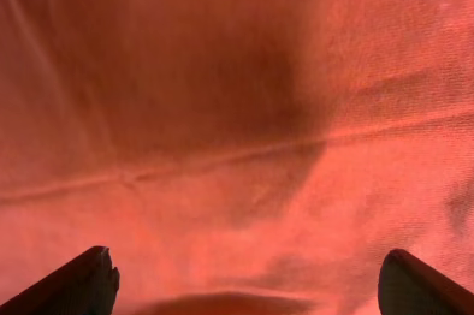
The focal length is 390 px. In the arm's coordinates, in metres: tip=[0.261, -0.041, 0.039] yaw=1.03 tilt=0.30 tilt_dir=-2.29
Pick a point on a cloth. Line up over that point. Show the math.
Cloth: pixel (256, 95)
Where the gripper would land: (288, 172)
Error right in the picture ≈ -0.013 m
Error up in the picture ≈ 0.027 m
Picture right, in the arm's axes = (cos(yaw), sin(yaw)) = (cos(1.03), sin(1.03)) = (0.515, 0.857)
Picture up, in the arm's axes = (-sin(yaw), cos(yaw)) = (-0.857, 0.515)
Move = error right * picture right + error up * picture up = -0.013 * (0.515, 0.857) + 0.027 * (-0.857, 0.515) = (-0.030, 0.003) m
New position = tip + move = (0.261, -0.041) + (-0.030, 0.003) = (0.231, -0.038) m
Distance to move = sqrt((-0.030)^2 + 0.003^2) = 0.030 m
Lined up already (within 0.02 m)? 0.030 >= 0.02, so no
